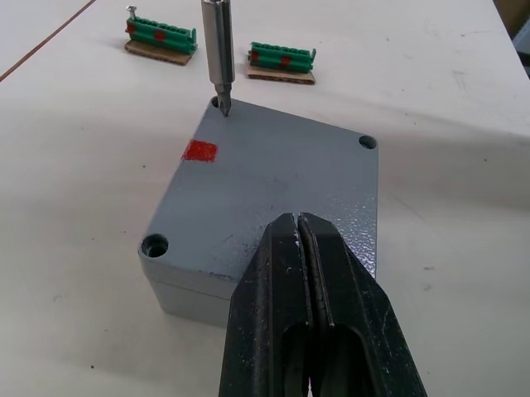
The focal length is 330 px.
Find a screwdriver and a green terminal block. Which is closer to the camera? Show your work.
Screwdriver: pixel (216, 16), depth ≈ 10.2 cm
Green terminal block: pixel (266, 55), depth ≈ 23.3 cm
Compare the depths: 10.2 < 23.3
Closer to the camera: screwdriver
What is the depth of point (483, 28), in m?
0.359
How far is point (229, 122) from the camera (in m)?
0.128
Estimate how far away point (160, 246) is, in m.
0.099
